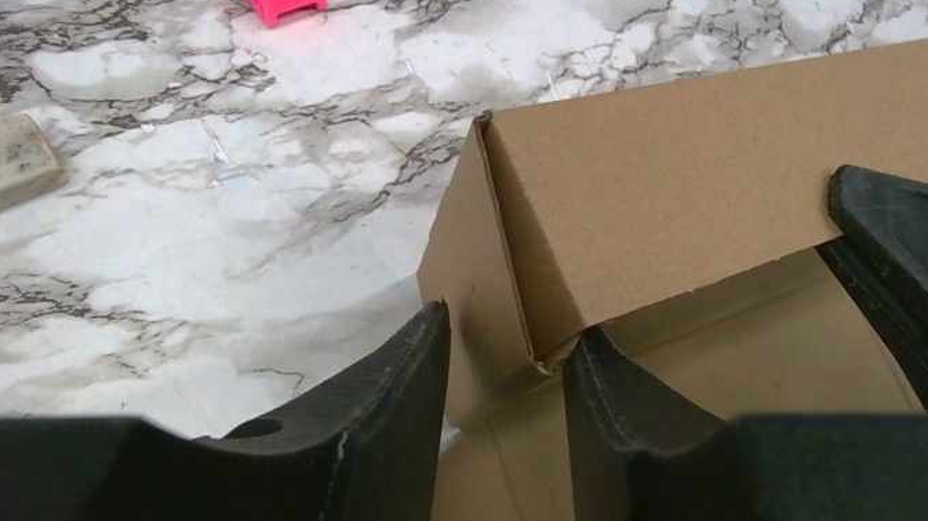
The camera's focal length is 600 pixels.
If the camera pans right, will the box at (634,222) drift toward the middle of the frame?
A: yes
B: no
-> A: yes
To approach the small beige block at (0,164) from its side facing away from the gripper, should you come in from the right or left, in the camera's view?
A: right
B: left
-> B: left
